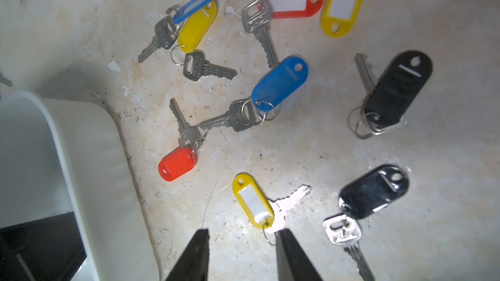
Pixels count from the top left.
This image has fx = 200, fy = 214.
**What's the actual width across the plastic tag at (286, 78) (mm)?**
22 mm

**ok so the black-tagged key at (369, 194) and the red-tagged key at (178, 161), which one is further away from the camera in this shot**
The red-tagged key

